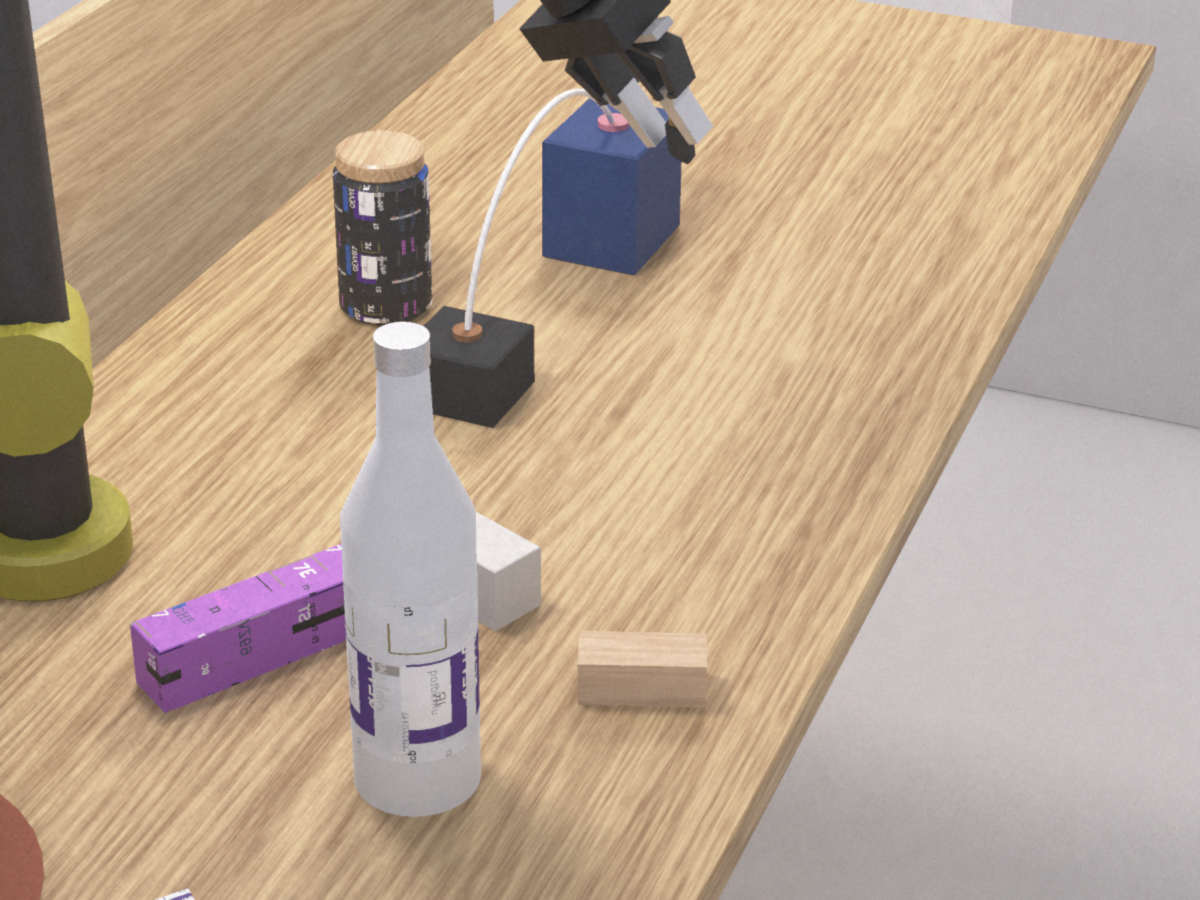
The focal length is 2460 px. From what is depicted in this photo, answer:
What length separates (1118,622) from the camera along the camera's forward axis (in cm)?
300.2

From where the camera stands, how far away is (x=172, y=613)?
5.031 feet

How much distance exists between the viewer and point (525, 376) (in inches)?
72.95

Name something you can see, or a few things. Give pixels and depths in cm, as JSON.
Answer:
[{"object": "jar", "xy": [382, 227], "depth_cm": 189.8}, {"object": "box", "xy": [240, 630], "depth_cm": 153.1}]

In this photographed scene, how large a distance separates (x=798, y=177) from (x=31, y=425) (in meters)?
0.86

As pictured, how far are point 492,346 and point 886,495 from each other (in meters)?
0.31

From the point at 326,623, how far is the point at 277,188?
33.40 inches

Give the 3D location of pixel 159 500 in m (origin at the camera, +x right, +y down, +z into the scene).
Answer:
(-0.310, 0.036, 1.731)

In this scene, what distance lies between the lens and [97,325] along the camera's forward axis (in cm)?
207.0

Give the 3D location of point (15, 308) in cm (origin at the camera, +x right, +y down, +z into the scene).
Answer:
(-36.4, -8.8, 153.4)

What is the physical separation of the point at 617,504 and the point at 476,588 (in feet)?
1.14

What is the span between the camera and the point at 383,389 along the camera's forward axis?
1323 millimetres

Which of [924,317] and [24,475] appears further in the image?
[924,317]

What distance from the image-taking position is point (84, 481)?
64.19 inches

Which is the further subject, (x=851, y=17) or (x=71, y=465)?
(x=851, y=17)

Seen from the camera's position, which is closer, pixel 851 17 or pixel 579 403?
pixel 579 403

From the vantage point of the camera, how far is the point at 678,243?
81.82 inches

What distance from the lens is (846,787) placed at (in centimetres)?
272.9
